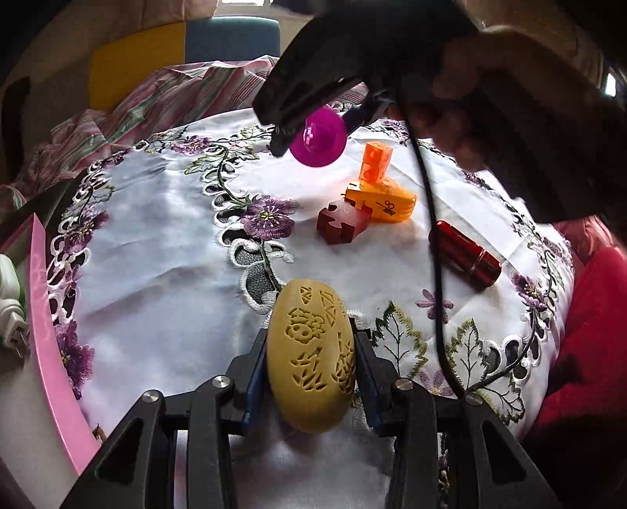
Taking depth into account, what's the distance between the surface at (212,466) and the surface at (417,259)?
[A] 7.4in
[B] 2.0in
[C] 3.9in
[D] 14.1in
[A] 7.4in

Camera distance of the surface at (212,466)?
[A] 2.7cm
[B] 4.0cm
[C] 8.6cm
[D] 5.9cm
[B] 4.0cm

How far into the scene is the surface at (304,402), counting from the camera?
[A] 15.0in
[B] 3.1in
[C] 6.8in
[B] 3.1in

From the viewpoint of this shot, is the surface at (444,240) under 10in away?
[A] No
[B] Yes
[B] Yes

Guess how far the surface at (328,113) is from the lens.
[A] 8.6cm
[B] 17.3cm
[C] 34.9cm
[B] 17.3cm

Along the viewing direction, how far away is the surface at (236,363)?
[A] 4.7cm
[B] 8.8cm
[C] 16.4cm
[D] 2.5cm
[B] 8.8cm

